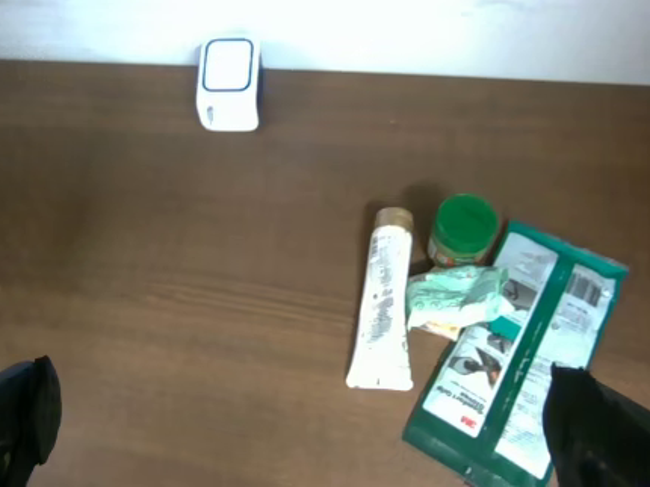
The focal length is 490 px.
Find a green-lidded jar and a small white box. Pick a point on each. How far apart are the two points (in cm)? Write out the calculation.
Green-lidded jar: pixel (466, 221), depth ≈ 54.6 cm
Small white box: pixel (227, 85), depth ≈ 71.6 cm
Difference in the image plane ≈ 34.8 cm
Depth difference = 71.6 − 54.6 = 17.0 cm
Straight-line distance = √(difference in the image plane² + depth difference²) = √(34.8² + 17.0²) = 38.7 cm
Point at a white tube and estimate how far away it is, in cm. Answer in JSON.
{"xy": [378, 365], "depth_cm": 52.4}
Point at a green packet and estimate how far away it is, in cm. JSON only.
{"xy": [472, 427], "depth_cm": 50.6}
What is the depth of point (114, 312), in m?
0.622
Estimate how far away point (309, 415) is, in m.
0.536
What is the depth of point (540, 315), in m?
0.554
